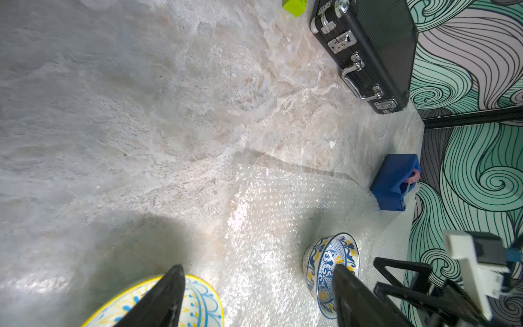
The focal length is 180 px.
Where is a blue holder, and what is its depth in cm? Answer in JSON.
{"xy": [394, 181], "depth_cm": 44.6}
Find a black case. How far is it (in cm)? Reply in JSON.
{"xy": [368, 51], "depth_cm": 31.6}
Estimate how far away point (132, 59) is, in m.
0.18
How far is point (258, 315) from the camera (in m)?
0.27
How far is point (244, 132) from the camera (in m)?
0.25
